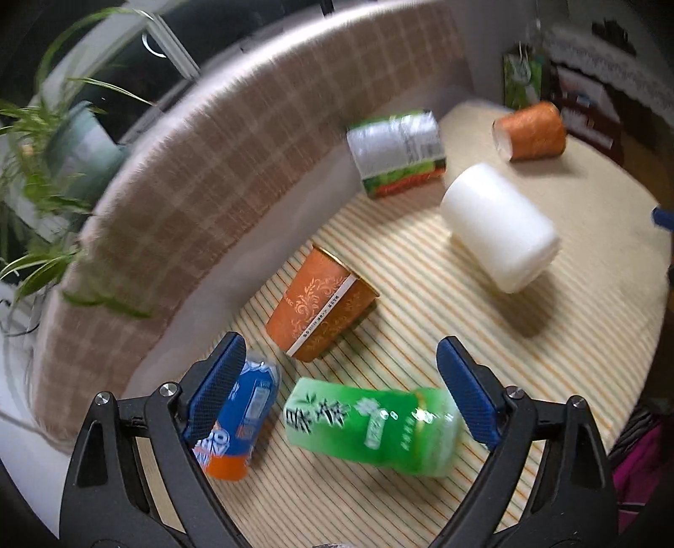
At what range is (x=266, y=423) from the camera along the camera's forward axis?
210 mm

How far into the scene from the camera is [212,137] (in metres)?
0.179

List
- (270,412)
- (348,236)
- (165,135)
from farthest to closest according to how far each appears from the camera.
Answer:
1. (348,236)
2. (270,412)
3. (165,135)

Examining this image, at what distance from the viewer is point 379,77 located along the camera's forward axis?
0.807ft

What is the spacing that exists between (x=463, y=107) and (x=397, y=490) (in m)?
0.512

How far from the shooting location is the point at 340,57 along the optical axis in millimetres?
204

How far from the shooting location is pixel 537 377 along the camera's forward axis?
150mm

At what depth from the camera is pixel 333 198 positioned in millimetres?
298

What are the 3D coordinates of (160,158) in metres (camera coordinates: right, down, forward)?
(-0.142, -0.091, 0.158)

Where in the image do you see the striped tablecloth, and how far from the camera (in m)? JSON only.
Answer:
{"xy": [421, 304], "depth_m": 0.220}

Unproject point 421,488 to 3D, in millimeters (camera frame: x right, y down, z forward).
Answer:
(66, 168, 141)

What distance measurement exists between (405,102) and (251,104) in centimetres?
21.8

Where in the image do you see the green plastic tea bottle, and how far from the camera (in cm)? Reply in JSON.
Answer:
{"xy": [371, 426], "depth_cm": 13.4}

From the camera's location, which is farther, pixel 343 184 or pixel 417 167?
pixel 343 184

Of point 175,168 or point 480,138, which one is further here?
point 480,138

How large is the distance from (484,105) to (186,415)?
0.517 meters

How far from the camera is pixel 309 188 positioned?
0.272 m

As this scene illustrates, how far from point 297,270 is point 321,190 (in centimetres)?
9.4

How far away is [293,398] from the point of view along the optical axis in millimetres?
162
